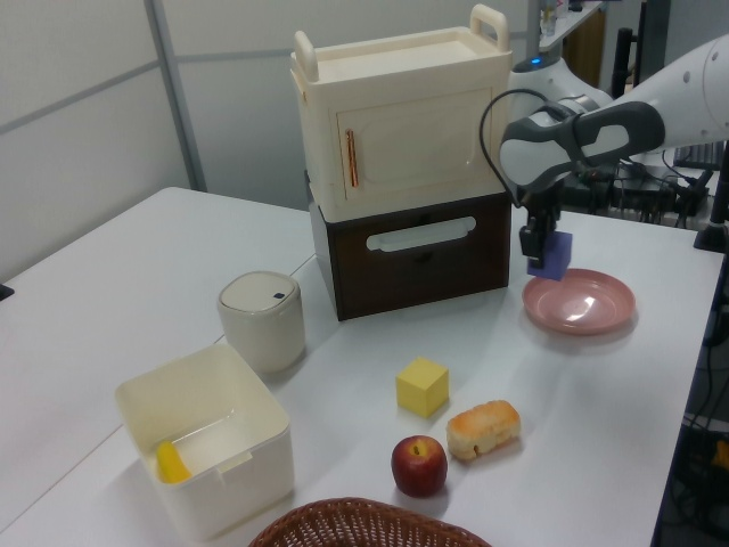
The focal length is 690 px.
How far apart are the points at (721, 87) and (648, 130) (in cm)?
8.9
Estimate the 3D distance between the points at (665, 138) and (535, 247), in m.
0.381
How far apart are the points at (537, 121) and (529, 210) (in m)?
0.227
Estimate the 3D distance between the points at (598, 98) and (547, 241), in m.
0.331
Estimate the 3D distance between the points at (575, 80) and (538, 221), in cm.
24.2
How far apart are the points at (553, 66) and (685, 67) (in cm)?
25.1
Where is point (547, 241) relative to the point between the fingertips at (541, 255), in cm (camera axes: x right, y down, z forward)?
1.2, -2.6, 0.9
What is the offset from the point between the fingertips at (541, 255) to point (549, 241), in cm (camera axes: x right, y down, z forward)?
1.6, -2.6, 0.6
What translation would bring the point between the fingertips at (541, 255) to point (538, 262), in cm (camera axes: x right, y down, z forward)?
-1.5, 1.3, -3.7
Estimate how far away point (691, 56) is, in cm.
74.7
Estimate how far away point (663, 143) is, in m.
0.779
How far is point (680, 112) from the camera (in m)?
0.750
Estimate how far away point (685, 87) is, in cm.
74.0
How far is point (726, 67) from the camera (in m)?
0.693
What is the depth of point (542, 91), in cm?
98.2
